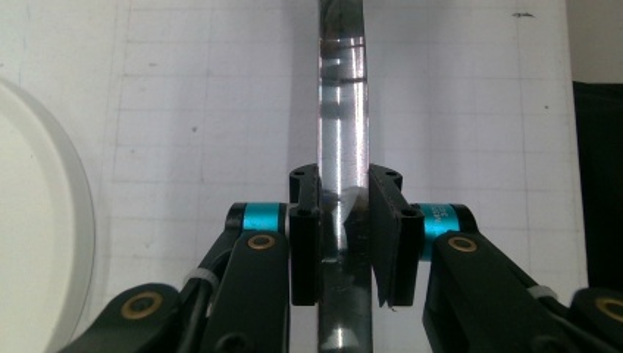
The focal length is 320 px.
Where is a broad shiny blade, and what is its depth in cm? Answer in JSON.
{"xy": [344, 312], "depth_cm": 8.6}
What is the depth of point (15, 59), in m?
0.178
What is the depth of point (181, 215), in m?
0.165
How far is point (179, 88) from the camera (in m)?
0.173
